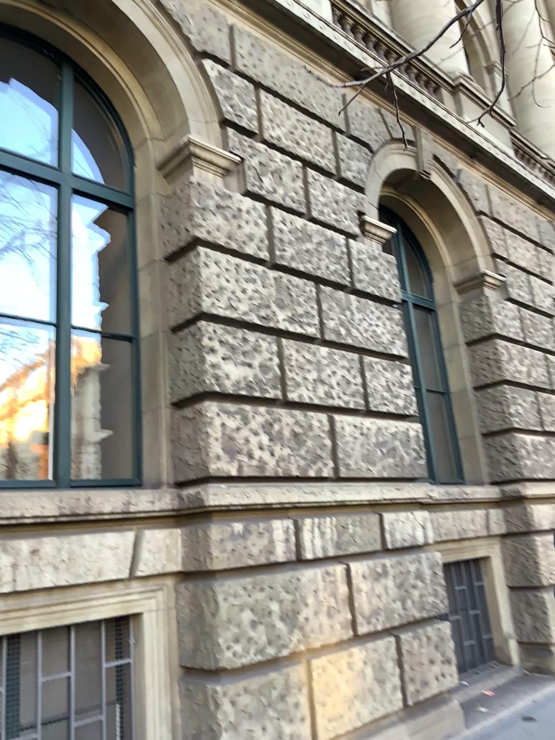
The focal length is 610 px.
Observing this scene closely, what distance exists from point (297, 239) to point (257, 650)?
2.82 metres

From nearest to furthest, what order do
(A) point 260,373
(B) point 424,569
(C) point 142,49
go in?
(A) point 260,373
(C) point 142,49
(B) point 424,569

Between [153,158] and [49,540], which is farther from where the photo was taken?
[153,158]

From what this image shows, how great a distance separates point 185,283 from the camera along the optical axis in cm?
395

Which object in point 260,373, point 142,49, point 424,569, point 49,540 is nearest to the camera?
point 49,540

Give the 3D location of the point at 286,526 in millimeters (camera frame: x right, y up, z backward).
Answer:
(62, -1023, -3836)

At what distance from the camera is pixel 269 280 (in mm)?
4305

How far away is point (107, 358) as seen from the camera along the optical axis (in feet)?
15.4

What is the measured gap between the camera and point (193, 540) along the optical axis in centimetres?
354

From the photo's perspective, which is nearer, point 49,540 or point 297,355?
point 49,540

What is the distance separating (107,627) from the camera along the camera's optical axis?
3.38m

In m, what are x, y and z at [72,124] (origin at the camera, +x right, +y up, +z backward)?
(-1.41, 1.65, -4.25)

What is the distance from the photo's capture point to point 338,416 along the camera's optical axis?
175 inches

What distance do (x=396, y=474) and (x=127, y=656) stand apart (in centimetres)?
234

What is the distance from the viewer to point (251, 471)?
3.73 m

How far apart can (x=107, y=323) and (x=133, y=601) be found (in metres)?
2.10

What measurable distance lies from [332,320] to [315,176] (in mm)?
1232

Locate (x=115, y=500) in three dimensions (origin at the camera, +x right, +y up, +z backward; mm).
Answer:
(-878, -754, -3359)

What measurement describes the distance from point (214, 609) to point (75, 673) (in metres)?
0.77

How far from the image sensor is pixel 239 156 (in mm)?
4453

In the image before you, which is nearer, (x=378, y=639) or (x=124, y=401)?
(x=378, y=639)

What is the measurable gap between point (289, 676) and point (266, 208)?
10.1 ft

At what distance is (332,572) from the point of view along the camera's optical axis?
3.98 meters
